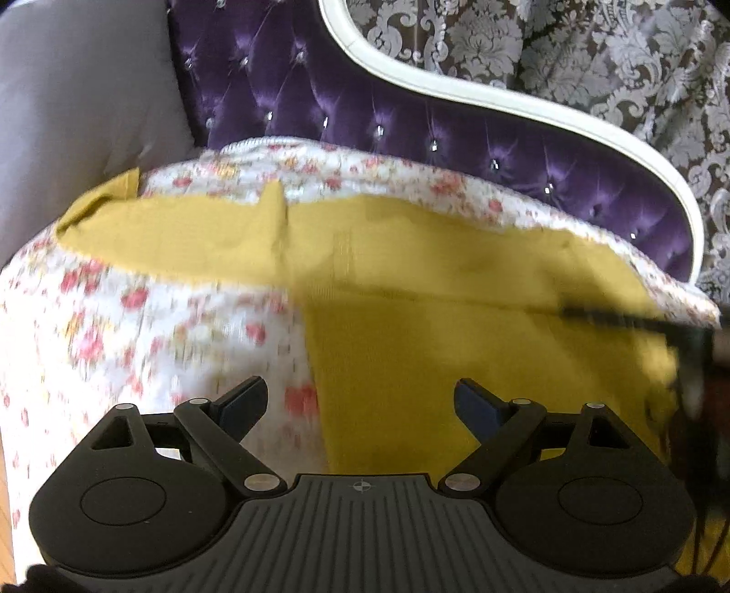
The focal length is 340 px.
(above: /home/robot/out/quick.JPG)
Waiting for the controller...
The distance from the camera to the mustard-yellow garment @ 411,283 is 27 cm.
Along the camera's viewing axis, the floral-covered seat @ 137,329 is 21 cm out.
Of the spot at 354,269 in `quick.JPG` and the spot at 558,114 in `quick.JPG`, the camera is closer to the spot at 354,269 in `quick.JPG`.
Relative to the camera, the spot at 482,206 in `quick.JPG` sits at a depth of 44 cm.
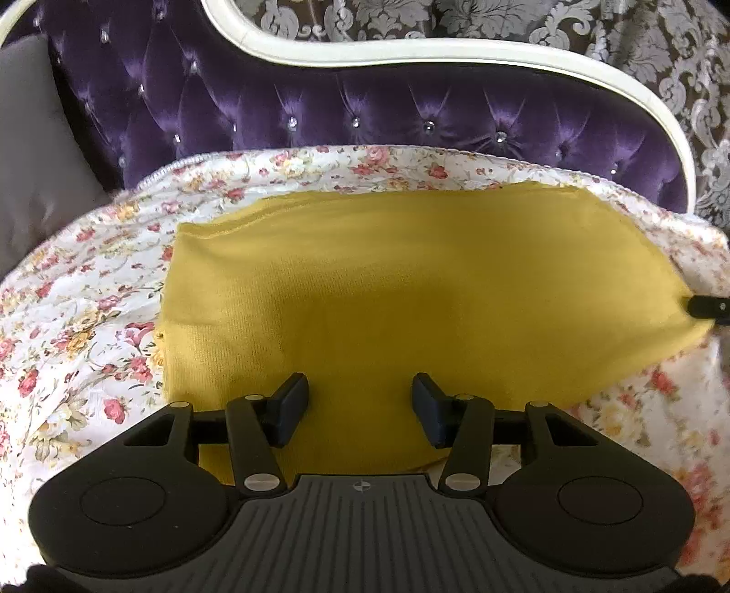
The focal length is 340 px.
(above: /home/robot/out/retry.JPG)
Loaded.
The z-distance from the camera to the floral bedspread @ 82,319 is 20 cm.
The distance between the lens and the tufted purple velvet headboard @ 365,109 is 41 cm.
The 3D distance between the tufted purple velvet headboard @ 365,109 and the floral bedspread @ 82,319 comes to 41 cm.
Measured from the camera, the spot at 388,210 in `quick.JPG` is 36 cm away.
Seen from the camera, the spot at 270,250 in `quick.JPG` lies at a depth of 27 cm.
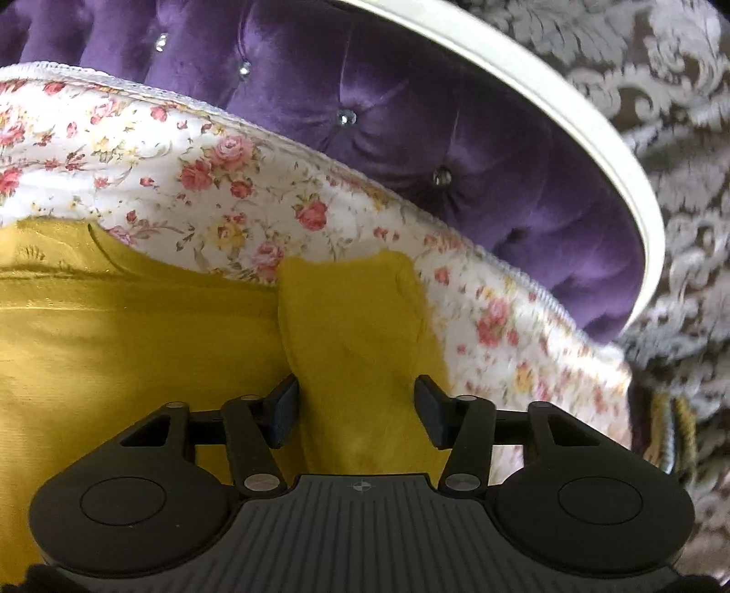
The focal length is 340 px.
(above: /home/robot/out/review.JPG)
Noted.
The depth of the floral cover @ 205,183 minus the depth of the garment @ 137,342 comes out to 7 cm.
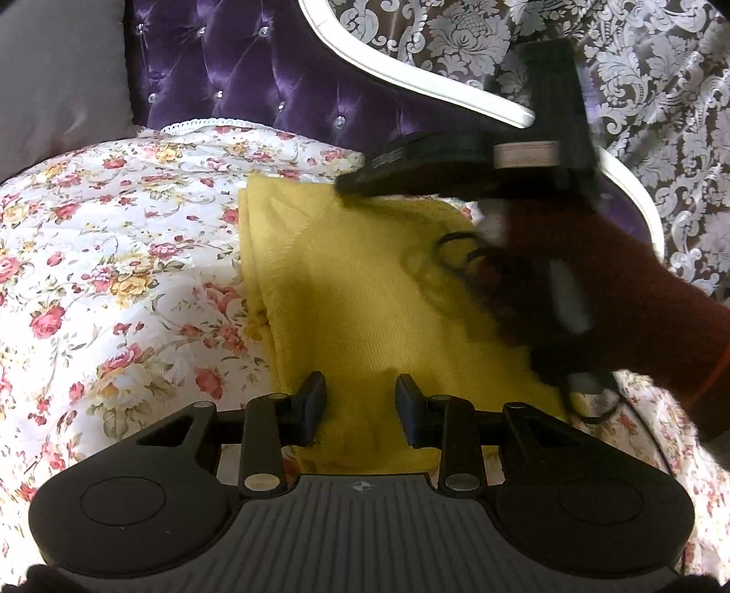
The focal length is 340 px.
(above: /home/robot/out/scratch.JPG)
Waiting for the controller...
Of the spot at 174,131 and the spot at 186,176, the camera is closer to the spot at 186,176.
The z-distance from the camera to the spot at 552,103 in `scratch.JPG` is 11 cm.
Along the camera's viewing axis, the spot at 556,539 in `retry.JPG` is 4 cm out.
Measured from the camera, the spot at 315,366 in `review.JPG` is 14 cm away.
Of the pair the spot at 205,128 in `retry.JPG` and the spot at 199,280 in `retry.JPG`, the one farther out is the spot at 205,128 in `retry.JPG`.
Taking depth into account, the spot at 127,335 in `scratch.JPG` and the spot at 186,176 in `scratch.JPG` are 19 cm apart.
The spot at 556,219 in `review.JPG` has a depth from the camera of 28 cm.
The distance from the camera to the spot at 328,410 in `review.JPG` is 13 cm.
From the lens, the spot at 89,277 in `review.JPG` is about 13 cm away.
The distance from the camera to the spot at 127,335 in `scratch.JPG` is 15 cm.
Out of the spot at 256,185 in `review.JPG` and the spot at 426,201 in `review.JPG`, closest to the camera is the spot at 256,185 in `review.JPG`.
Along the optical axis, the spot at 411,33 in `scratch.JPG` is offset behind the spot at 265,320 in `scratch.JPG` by 25 cm.
